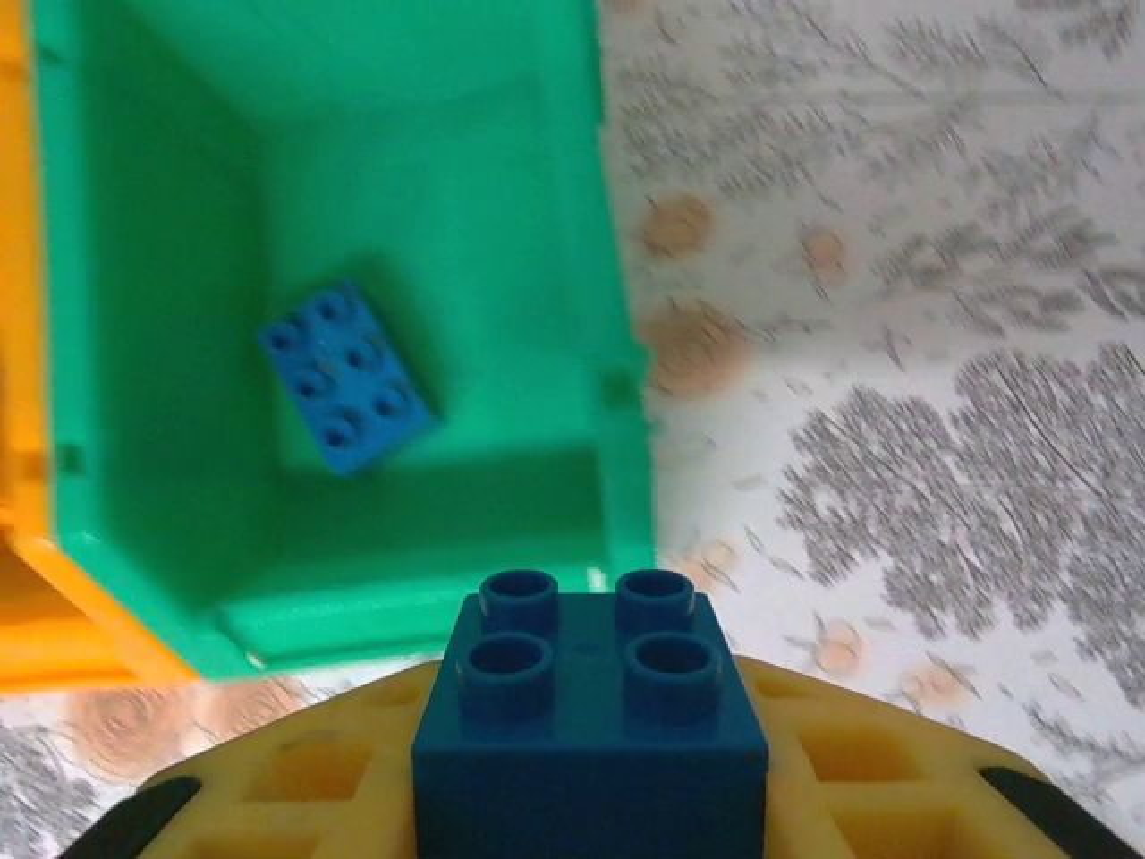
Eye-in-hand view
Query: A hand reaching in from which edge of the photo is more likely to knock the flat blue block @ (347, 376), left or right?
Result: Left
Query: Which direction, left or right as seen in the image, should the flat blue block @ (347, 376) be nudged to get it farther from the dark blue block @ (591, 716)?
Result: Left
